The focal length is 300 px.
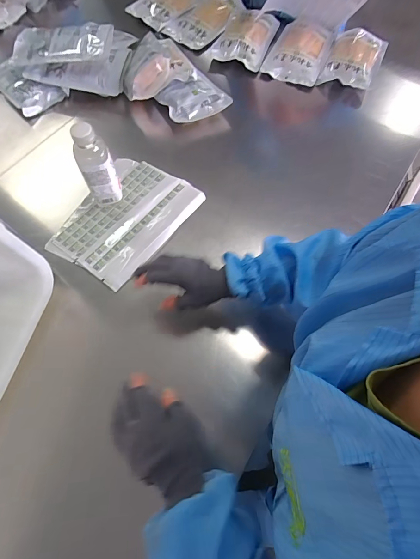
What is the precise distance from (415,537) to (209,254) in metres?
0.53

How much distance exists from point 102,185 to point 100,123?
364 mm

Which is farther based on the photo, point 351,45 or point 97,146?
point 351,45

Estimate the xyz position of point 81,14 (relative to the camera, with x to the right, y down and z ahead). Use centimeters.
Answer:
(-47.6, -98.4, 112.7)

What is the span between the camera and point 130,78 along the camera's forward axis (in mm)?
805

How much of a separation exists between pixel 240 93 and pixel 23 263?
2.552 feet

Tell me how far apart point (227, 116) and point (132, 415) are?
2.541 ft

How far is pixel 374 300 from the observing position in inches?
11.16

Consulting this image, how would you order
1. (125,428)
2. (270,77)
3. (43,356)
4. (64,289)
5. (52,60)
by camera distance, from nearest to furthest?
(125,428) → (43,356) → (64,289) → (52,60) → (270,77)

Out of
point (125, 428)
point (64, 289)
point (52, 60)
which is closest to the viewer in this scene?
point (125, 428)

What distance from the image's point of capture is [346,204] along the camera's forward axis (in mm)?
716

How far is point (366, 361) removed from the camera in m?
0.23

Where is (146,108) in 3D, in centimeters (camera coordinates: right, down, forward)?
(-17.2, -46.6, 82.5)

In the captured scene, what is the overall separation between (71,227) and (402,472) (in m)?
0.68

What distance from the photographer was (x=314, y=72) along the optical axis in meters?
0.89

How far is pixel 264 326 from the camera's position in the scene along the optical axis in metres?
0.63

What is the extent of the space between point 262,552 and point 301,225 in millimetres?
589

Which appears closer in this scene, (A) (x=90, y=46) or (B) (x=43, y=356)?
(B) (x=43, y=356)

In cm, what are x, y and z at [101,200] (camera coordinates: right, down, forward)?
(-23.8, -17.3, 66.7)

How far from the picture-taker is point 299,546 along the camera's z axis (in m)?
0.25

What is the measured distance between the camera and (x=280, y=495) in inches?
13.00

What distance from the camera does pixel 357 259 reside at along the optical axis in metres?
0.32

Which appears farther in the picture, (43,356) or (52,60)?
(52,60)
